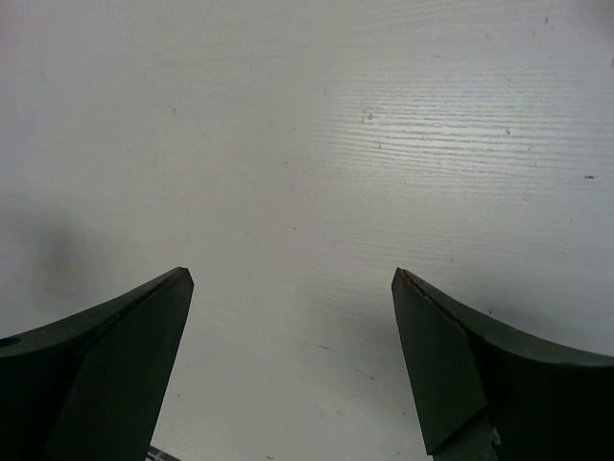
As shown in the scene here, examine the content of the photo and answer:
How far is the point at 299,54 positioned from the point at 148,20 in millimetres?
172

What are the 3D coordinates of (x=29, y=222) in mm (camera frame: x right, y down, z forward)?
(-343, -17, 458)

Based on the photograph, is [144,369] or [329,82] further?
[329,82]

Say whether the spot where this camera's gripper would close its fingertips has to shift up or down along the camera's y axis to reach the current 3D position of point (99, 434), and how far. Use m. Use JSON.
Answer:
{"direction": "down", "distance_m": 0.029}

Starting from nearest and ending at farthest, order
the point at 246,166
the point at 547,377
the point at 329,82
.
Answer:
the point at 547,377 → the point at 329,82 → the point at 246,166

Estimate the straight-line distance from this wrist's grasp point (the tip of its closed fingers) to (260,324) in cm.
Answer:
18.4

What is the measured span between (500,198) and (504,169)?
0.71 inches

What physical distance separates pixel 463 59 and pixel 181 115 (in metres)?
0.239

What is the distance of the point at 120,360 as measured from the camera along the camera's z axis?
3.69 inches

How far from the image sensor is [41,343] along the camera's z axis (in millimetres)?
75

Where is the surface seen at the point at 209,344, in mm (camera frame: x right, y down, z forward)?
(-90, 100, 346)

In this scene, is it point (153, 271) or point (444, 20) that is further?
point (153, 271)

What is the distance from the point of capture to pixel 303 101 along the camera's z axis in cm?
29.0

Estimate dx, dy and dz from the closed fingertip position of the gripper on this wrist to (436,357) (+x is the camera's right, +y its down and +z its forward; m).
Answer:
(0.041, 0.016, -0.048)

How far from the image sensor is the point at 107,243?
0.397 metres

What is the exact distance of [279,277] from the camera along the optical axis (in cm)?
30.9

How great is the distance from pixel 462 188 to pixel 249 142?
17.1 centimetres

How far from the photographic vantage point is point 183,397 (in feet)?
1.199

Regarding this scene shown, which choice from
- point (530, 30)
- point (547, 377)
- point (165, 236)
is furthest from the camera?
point (165, 236)

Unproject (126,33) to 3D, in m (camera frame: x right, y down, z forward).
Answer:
(-0.179, -0.200, 0.367)

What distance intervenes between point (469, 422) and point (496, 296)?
0.594 ft

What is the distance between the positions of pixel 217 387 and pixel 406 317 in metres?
0.268

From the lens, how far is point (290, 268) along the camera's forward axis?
0.304 metres

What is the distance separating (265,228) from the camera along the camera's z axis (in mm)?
312

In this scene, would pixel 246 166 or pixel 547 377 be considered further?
pixel 246 166

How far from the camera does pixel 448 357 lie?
9.3 centimetres

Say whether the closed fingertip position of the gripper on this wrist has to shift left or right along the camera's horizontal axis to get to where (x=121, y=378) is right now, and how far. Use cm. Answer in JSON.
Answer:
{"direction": "left", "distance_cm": 4.1}
